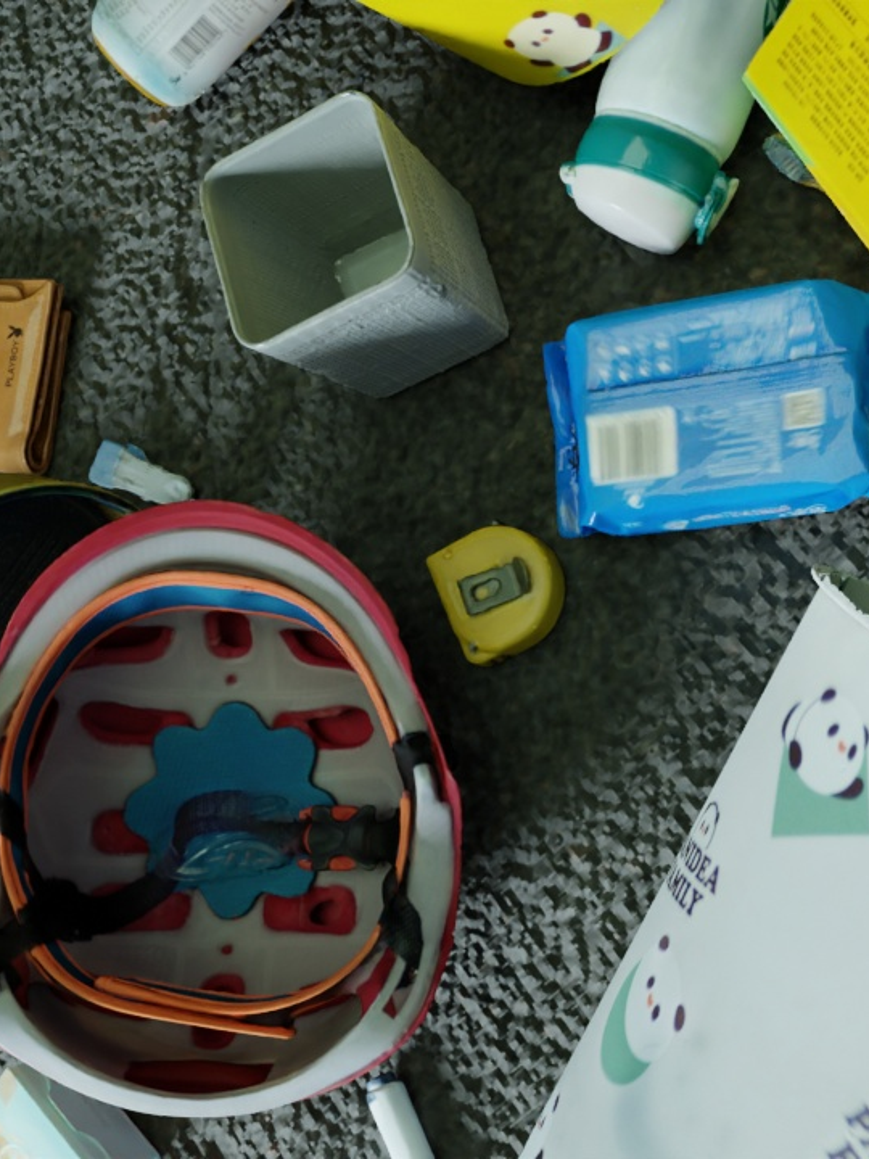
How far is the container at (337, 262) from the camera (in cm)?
66.3
